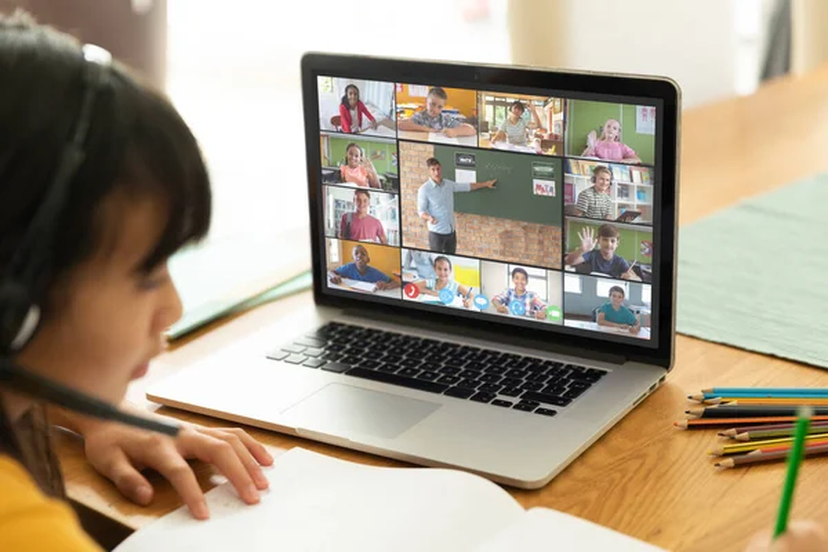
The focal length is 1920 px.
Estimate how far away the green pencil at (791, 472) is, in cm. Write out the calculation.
Edges: (807, 406), (777, 538)
Real size across the line of sight ≈ 7.7 cm
Size in the image = √((807 − 777)² + (538 − 406)²) = 135 px
Distance from the camera = focal length × real size / size in the image = 1920 × 7.7 / 135 = 109.5 cm
